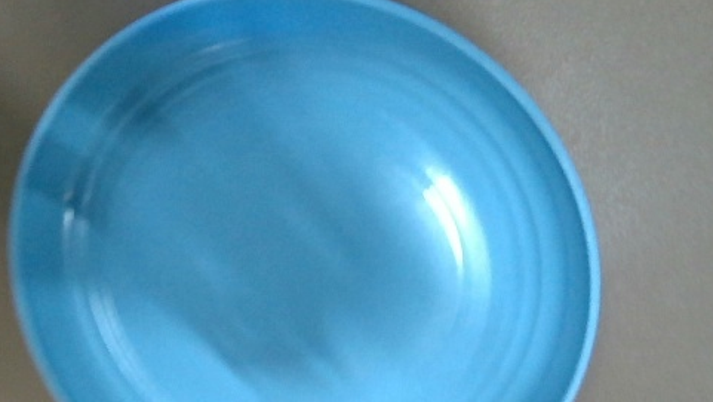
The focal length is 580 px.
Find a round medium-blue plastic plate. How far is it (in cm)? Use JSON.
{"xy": [306, 246], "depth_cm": 20.3}
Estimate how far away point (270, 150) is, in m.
0.192
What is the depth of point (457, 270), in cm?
20.0
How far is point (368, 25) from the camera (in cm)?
16.5
